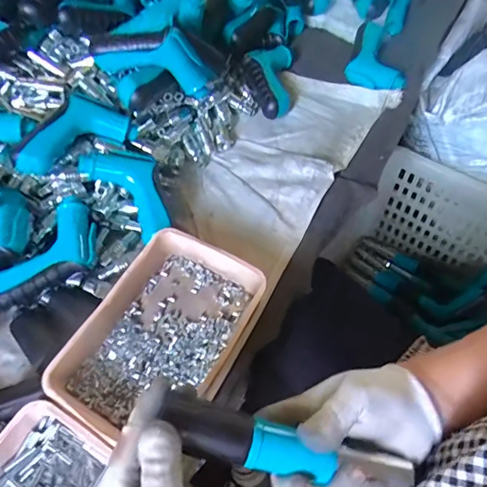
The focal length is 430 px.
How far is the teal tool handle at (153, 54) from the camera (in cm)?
52.5
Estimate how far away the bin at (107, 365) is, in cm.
42.4
